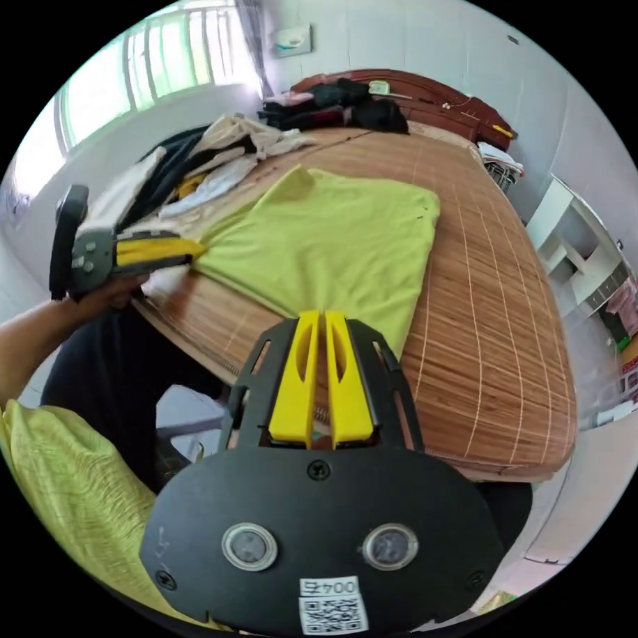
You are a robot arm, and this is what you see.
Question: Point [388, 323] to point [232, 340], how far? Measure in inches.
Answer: approximately 5.9 inches

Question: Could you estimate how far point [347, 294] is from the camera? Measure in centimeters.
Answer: approximately 20.0 centimeters

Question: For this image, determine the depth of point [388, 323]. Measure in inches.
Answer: approximately 7.0 inches

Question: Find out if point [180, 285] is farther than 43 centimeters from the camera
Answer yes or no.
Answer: no

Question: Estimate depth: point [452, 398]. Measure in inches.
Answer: approximately 5.5 inches

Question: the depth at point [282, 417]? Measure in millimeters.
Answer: approximately 63 millimeters

